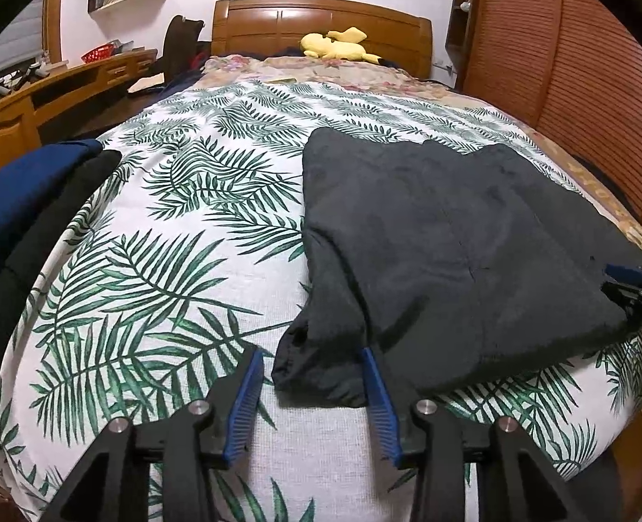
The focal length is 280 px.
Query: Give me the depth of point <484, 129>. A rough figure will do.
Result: 26 inches
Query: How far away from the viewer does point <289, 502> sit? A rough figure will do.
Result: 3 inches
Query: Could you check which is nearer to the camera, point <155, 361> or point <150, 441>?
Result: point <150, 441>
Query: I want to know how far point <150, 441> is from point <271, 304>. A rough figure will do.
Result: 4 inches
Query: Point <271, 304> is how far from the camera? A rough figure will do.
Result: 6 inches
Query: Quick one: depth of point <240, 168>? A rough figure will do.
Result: 12 inches
